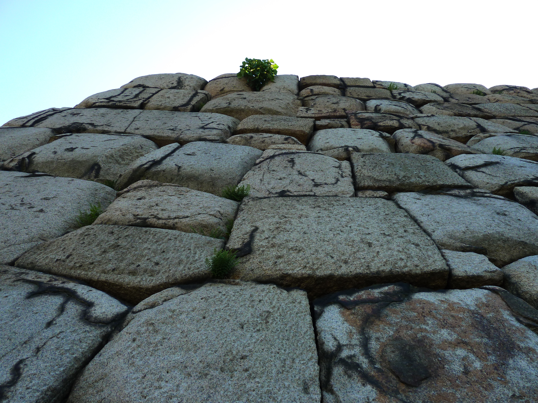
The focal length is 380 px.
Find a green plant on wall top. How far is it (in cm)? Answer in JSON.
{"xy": [258, 72], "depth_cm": 479.3}
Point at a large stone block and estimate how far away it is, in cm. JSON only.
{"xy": [332, 244], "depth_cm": 170.1}
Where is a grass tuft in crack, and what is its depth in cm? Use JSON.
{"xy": [221, 263], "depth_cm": 161.8}
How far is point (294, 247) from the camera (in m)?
1.694
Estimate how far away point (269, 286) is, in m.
1.553
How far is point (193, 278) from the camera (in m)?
1.606
